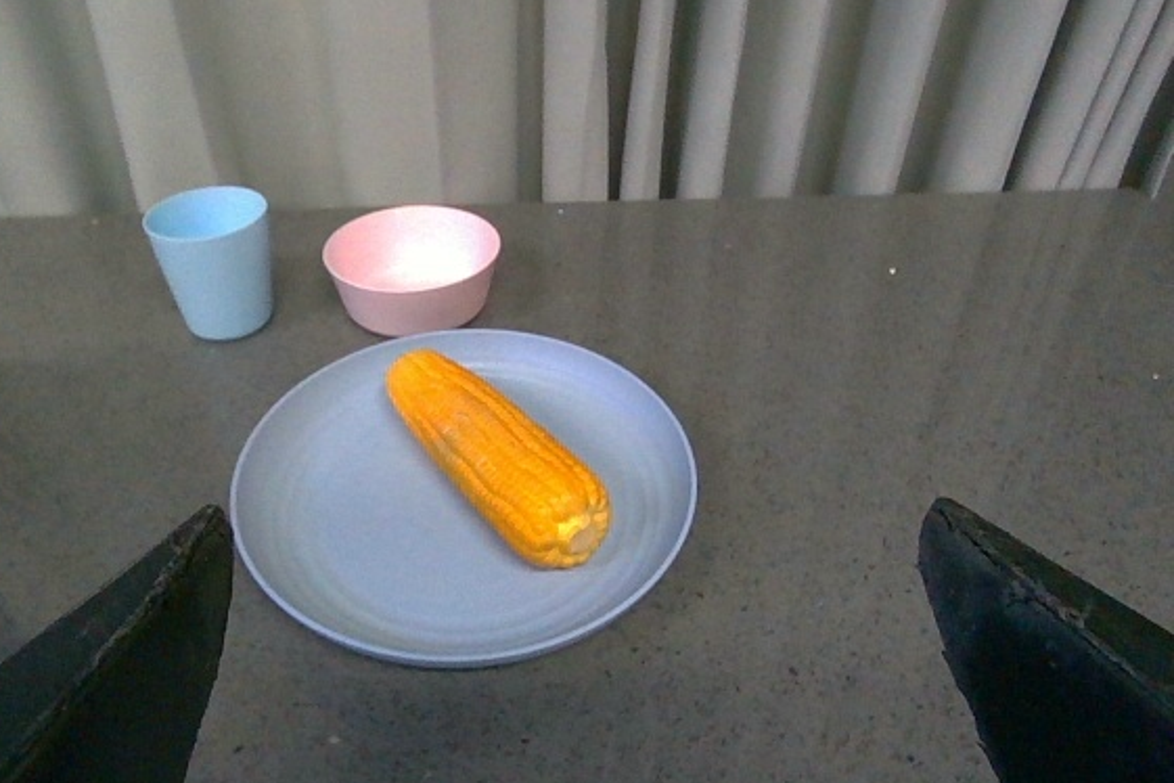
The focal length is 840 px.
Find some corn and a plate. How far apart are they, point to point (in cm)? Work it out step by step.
Corn: pixel (515, 474), depth: about 37.8 cm
Plate: pixel (358, 537), depth: about 40.0 cm
Gap in the image plane: about 8.2 cm
Depth gap = 40.0 - 37.8 = 2.2 cm
Total distance = sqrt(gap in the image plane^2 + depth gap^2) = sqrt(8.2^2 + 2.2^2) = 8.5 cm
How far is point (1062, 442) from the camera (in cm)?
46.1
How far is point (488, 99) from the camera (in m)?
0.686
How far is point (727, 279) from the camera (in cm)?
62.0
